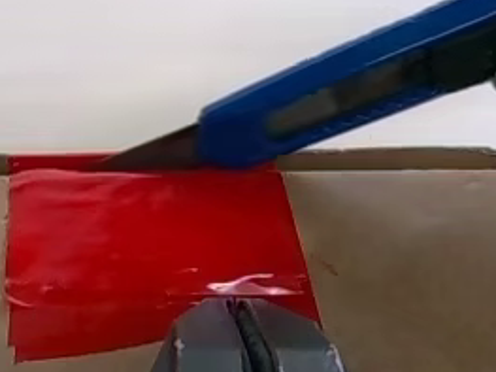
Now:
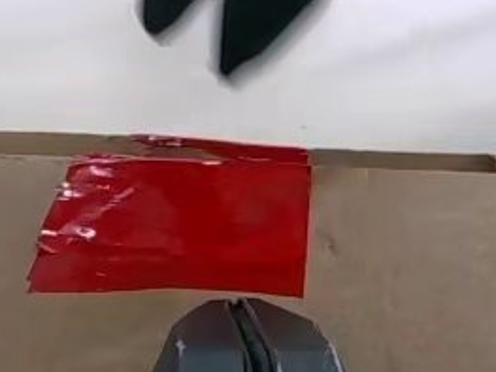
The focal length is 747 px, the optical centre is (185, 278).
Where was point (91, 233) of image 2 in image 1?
moved
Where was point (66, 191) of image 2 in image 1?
moved
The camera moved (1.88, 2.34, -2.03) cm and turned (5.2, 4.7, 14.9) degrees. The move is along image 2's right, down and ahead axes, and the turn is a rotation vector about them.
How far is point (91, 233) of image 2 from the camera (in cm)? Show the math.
In image 1: it moved, so can't triangulate
Depth ≈ 13.3 cm
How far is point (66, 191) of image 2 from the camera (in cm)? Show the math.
In image 1: it moved, so can't triangulate
Depth ≈ 14.3 cm
